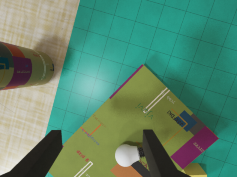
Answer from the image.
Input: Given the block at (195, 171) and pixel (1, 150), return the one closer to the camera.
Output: the block at (195, 171)
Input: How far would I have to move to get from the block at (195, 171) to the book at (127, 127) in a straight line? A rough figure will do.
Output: about 12 cm
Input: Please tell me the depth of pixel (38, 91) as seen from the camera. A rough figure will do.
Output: about 23 cm
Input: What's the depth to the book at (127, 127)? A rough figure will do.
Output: about 21 cm
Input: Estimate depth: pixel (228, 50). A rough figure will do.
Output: about 20 cm
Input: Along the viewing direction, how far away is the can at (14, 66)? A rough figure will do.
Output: about 14 cm
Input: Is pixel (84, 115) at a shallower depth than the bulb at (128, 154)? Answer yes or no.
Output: no
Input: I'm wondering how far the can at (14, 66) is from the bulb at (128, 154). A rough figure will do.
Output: about 17 cm
